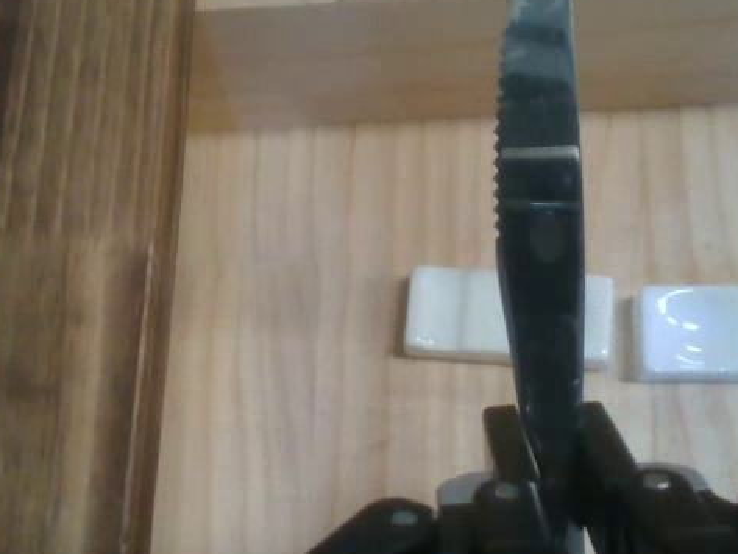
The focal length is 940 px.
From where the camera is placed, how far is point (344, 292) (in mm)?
378

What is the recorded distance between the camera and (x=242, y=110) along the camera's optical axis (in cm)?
38.7

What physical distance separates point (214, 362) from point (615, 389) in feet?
0.514

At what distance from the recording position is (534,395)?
0.163 meters

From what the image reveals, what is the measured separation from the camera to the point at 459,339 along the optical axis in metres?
0.356

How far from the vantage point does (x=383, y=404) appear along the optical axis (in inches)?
14.30

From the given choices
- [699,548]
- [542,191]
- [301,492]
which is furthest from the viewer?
[301,492]

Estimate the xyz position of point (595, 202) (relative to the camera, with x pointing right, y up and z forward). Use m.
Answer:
(0.089, 0.030, 0.372)

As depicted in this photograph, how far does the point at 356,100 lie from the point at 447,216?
58 mm

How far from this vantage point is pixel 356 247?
38.2 cm

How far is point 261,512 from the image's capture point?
36.1 centimetres

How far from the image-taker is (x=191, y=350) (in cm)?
38.2

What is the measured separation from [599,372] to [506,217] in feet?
0.711

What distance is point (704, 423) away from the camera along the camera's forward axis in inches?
13.52

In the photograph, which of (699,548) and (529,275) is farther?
(529,275)

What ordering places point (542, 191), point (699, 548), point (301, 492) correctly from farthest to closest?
1. point (301, 492)
2. point (542, 191)
3. point (699, 548)

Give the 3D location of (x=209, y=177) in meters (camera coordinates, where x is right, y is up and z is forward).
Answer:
(-0.067, 0.042, 0.401)

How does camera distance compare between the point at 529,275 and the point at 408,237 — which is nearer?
the point at 529,275

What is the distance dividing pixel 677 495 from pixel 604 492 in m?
0.014

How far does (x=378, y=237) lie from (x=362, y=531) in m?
0.257

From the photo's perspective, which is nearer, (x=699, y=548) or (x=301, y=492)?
(x=699, y=548)

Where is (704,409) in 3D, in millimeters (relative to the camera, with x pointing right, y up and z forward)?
(123, -49, 345)

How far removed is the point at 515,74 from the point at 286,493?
0.245m
